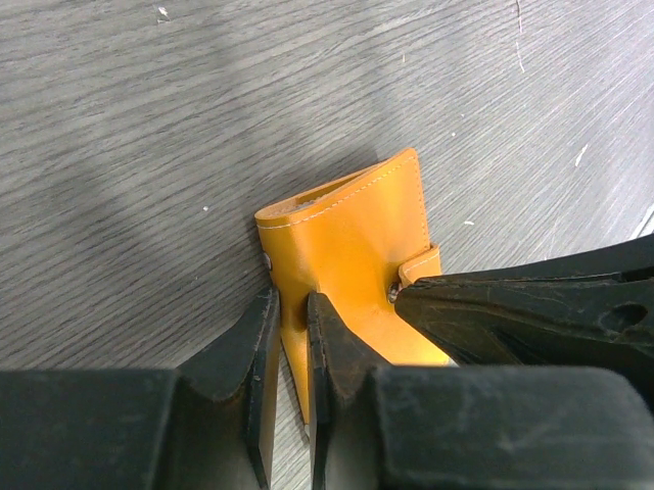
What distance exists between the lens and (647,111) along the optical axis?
462 mm

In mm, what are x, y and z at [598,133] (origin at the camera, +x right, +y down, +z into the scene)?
(217, -90, 367)

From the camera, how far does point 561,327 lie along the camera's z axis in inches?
4.44

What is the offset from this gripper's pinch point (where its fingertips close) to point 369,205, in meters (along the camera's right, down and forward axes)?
(0.028, -0.032, 0.005)

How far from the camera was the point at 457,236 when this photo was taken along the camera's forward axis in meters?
0.235

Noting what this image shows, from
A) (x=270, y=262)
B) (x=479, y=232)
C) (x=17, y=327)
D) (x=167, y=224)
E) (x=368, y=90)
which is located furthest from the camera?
(x=479, y=232)

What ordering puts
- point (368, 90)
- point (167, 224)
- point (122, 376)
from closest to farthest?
point (122, 376) < point (167, 224) < point (368, 90)

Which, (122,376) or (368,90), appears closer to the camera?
(122,376)

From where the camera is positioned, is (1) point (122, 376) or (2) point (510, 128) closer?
(1) point (122, 376)

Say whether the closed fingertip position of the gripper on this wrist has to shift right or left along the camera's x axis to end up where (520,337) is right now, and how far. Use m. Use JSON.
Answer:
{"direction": "right", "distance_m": 0.070}

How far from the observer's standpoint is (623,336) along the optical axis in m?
0.099

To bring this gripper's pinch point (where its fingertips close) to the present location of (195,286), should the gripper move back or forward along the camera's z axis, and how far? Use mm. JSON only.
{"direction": "back", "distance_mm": 19}

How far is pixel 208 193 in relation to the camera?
0.128 meters

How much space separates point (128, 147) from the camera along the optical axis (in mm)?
110

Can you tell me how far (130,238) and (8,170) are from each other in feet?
0.104

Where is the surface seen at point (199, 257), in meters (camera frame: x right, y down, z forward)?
(-0.038, 0.004, 0.129)

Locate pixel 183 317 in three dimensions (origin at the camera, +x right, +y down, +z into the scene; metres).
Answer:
(-0.043, 0.022, 0.129)

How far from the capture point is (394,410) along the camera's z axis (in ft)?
0.109

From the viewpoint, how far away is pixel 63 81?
0.097 meters

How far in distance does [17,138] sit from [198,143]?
4.5 centimetres

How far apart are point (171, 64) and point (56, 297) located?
0.066m

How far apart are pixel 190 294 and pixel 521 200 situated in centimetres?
22.9

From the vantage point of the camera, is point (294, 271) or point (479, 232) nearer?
point (294, 271)

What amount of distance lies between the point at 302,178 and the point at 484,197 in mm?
135

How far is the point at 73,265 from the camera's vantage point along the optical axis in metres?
0.104

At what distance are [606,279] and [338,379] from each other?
0.081 metres

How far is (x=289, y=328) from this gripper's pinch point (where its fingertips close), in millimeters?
10
